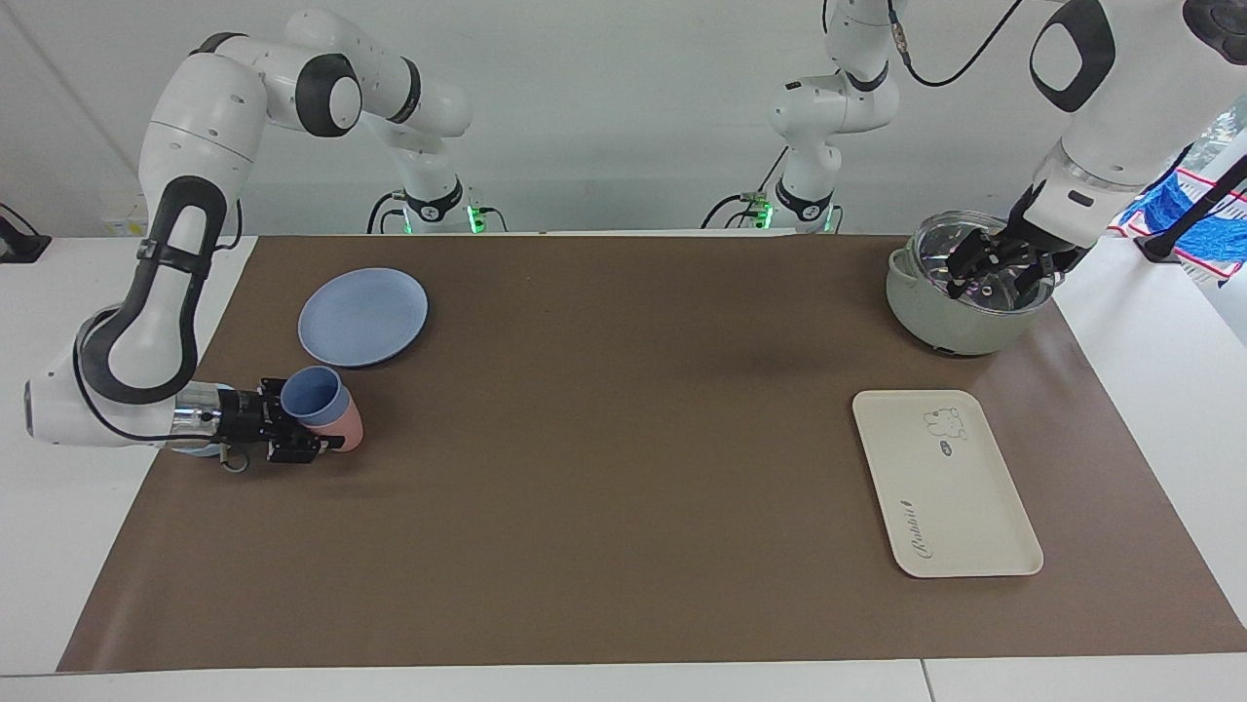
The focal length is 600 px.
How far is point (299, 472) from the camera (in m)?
0.928
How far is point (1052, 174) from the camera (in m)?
0.570
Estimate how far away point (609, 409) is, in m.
1.009
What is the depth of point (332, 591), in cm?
83.0
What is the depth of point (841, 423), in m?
0.996
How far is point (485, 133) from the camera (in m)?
1.743
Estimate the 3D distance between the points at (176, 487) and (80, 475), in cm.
15.4
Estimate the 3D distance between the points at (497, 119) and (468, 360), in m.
0.931
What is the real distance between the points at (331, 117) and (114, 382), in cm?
41.1
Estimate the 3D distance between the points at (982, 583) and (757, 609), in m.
0.326
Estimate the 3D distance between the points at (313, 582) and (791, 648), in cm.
66.4
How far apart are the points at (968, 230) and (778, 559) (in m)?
0.656
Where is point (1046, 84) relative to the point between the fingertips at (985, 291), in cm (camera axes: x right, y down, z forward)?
-5.0, -18.0, -17.9
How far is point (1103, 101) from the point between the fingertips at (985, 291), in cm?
26.9
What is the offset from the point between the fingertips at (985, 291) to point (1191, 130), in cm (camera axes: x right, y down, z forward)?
1.4, -10.7, -25.8
